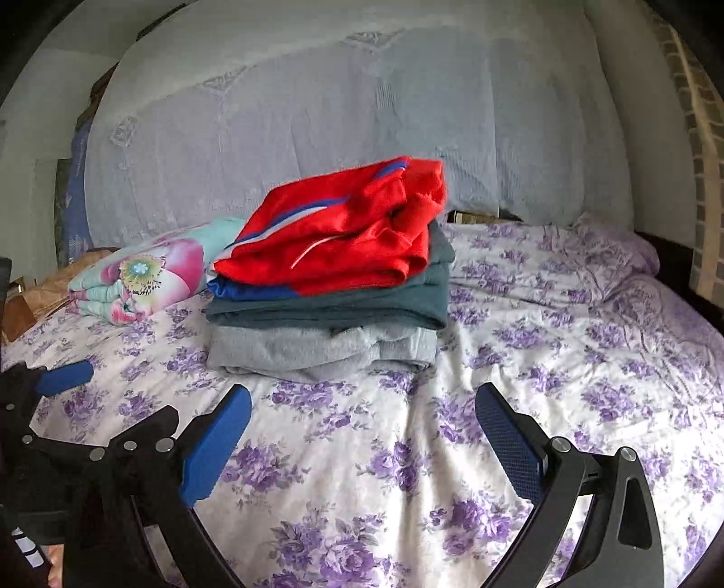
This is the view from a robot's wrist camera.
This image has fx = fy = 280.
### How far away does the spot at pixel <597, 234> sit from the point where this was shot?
16.9 inches

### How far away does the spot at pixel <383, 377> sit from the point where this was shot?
10.1 inches

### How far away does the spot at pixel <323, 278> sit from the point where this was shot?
8.9 inches

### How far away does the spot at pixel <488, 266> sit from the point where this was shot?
17.8 inches

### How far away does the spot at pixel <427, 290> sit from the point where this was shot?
8.5 inches

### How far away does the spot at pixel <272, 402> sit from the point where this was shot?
8.8 inches

